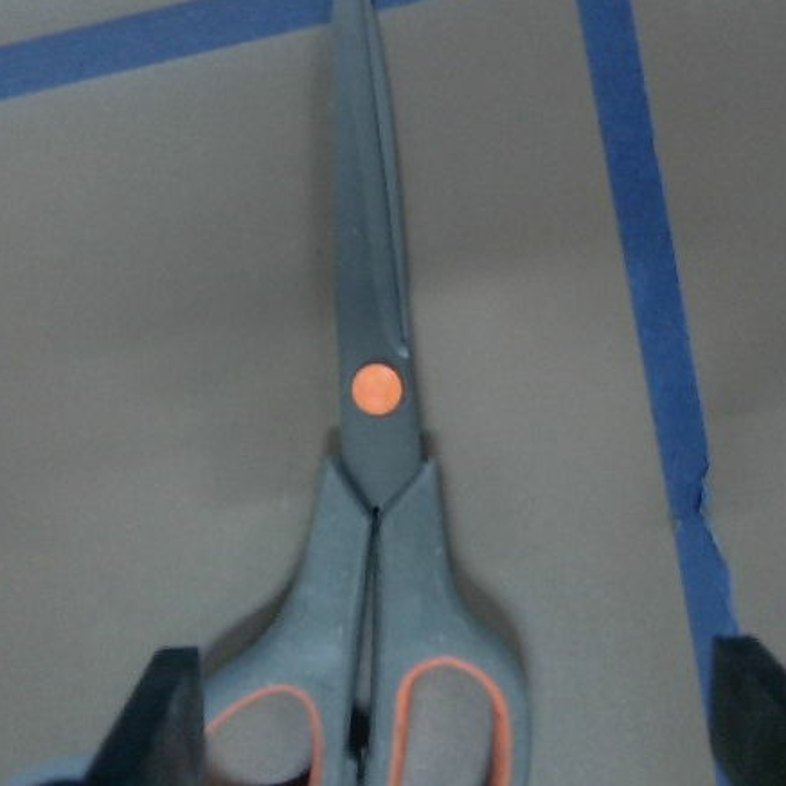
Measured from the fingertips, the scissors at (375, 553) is 2.6 cm away.
